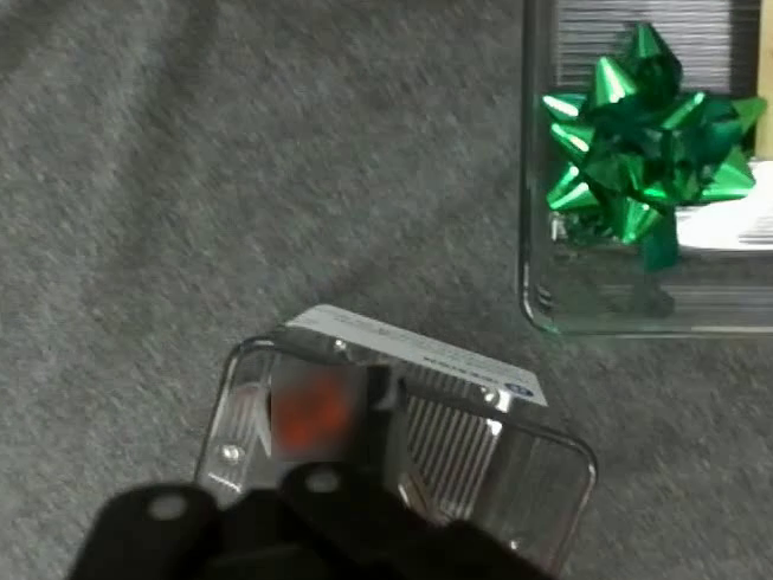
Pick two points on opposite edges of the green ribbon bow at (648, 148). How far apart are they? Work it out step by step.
Physical size ≈ 6.1 cm
Edge pixels: (562, 92), (726, 200)
Size in pixels = √((726 − 562)² + (200 − 92)²) = 196 px
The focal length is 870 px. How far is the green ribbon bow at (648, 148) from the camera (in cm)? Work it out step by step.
Depth = focal length × physical size / size in pixels = 870 × 6.1 / 196 = 27.1 cm
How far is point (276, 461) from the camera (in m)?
0.227
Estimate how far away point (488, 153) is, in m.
0.288
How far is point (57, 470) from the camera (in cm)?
32.1
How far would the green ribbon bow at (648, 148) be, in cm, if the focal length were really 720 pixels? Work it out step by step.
Depth = focal length × physical size / size in pixels = 720 × 6.1 / 196 = 22.4 cm
